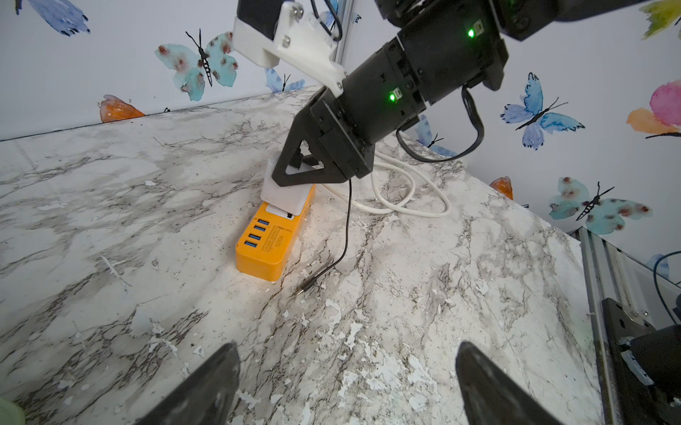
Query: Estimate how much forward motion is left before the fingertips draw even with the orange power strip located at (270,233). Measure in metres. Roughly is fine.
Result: Roughly 0.16 m.
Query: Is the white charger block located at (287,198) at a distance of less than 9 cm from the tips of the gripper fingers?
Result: No.
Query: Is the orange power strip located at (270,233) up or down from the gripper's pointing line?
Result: Down.
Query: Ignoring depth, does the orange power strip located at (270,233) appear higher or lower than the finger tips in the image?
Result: Higher.
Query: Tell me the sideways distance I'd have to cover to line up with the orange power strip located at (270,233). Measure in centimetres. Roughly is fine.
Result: Left 8 cm.
